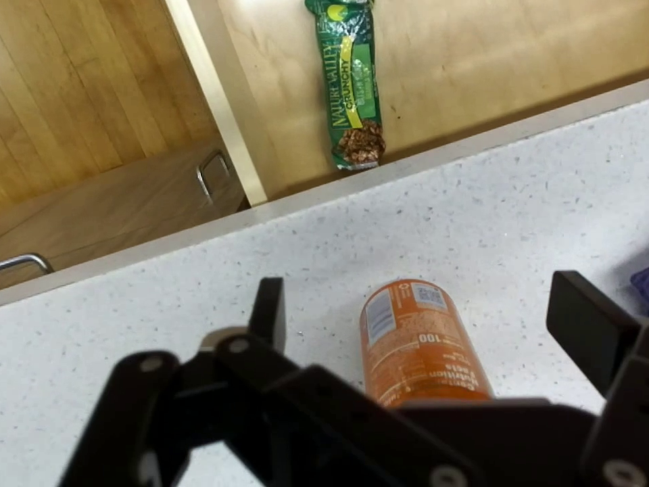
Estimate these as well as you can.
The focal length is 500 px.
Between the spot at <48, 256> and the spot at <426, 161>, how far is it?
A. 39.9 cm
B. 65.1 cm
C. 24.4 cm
A. 39.9 cm
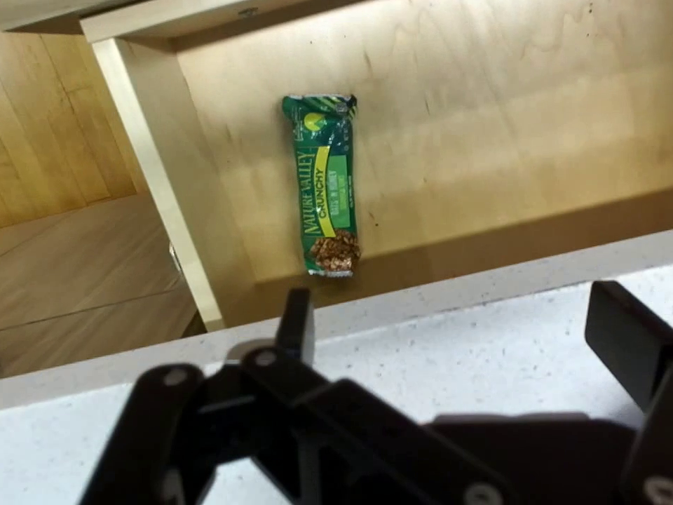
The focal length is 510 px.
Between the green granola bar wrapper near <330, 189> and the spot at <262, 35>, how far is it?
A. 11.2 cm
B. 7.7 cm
A. 11.2 cm
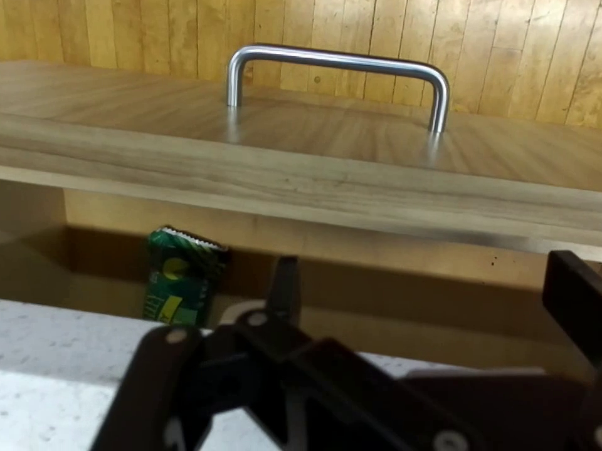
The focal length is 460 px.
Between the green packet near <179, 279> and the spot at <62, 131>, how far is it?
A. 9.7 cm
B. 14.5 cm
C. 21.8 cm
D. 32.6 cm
B. 14.5 cm
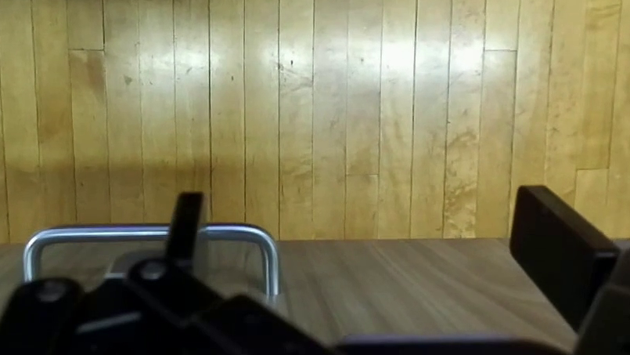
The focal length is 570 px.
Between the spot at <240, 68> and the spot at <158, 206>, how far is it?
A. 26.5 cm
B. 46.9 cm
A. 26.5 cm
